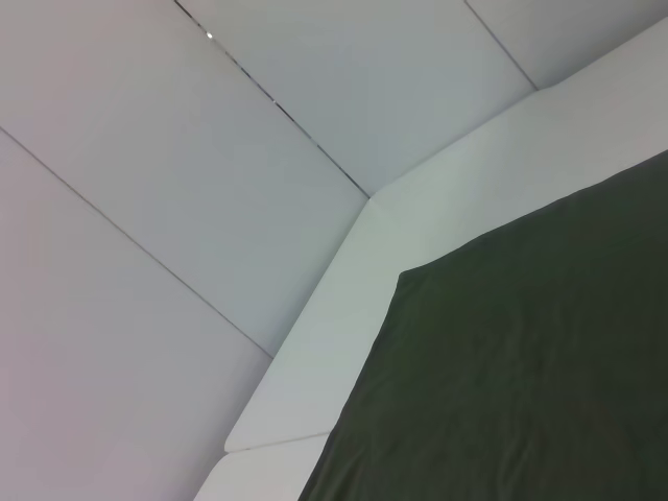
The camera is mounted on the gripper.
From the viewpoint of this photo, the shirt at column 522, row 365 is 52 cm away.
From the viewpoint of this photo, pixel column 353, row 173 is 120 cm away.
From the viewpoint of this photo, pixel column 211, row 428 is 93 cm away.
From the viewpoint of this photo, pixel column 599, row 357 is 46 cm away.
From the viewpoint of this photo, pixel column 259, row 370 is 101 cm away.
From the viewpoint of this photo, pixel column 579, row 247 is 58 cm away.
